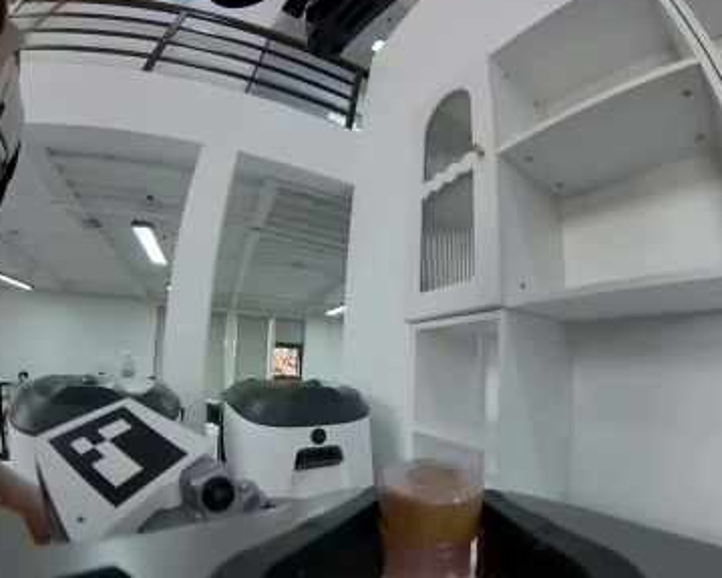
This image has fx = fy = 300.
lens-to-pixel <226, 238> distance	3.38 m
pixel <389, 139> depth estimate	1.70 m
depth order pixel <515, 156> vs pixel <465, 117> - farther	pixel <465, 117>
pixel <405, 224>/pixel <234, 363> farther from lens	pixel <234, 363>
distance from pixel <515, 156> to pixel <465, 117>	0.18 m
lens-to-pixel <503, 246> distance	0.51 m
